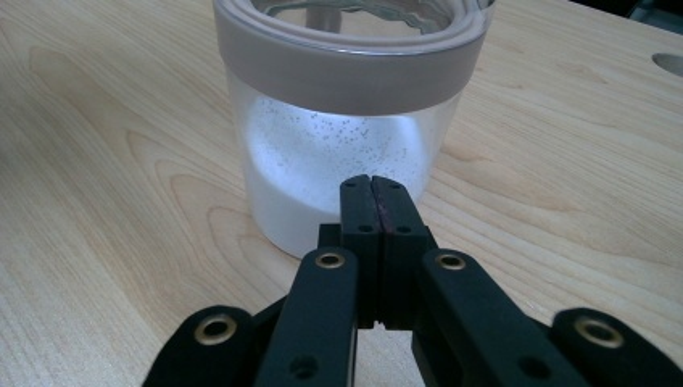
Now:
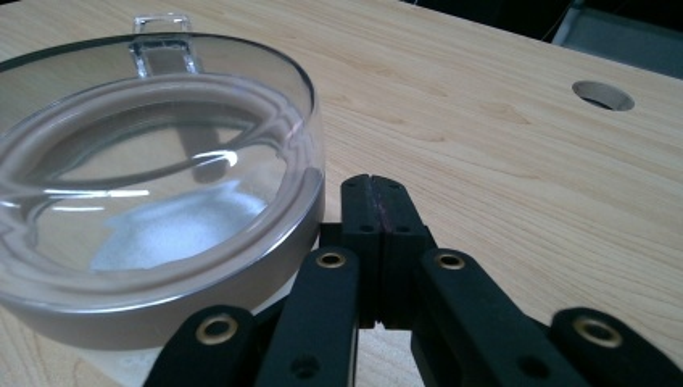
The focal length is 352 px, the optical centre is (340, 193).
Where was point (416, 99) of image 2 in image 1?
[493, 52]
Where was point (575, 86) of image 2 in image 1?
[654, 57]
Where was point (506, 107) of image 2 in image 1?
[582, 67]
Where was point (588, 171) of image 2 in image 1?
[667, 127]
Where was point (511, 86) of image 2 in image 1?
[587, 51]
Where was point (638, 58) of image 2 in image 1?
out of view
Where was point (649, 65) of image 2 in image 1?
out of view
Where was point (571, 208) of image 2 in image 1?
[648, 154]
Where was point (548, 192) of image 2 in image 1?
[625, 139]
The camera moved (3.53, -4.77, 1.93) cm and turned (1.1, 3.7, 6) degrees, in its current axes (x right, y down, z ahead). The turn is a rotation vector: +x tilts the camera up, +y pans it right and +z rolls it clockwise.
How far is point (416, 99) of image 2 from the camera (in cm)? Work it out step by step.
Same point in image 1: (493, 52)
Lens distortion: small
Without the rotation = (493, 52) rotated by (-1.1, -3.7, -6) degrees = (451, 50)
Disparity in y = 50 - 99 = -49 px
Pixels from centre = 50 - 193 = -143 px
Depth = (focal length · move down - pixels from centre · move ahead) / disparity = (352 · (-4.77) - (-143) · 1.93) / (-49) = (-1679.04 - (-275.99)) / (-49) = -1403.05 / (-49) = 28.6 cm
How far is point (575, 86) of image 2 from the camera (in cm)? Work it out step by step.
Same point in image 1: (654, 57)
Lens distortion: small
Without the rotation = (654, 57) rotated by (-1.1, -3.7, -6) degrees = (599, 42)
Disparity in y = 42 - 86 = -44 px
Pixels from centre = 42 - 193 = -151 px
Depth = (focal length · move down - pixels from centre · move ahead) / disparity = (352 · (-4.77) - (-151) · 1.93) / (-44) = (-1679.04 - (-291.43)) / (-44) = -1387.61 / (-44) = 31.5 cm
